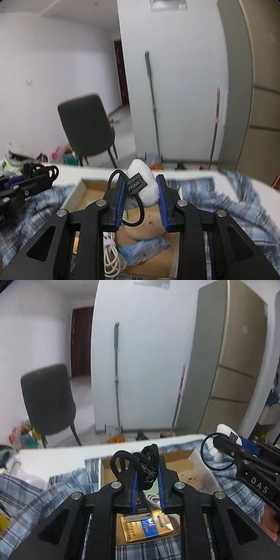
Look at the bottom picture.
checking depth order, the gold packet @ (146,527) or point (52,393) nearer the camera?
The gold packet @ (146,527).
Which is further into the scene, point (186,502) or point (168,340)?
Point (168,340).
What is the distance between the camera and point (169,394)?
1.375 meters.
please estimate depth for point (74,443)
1.419 meters.
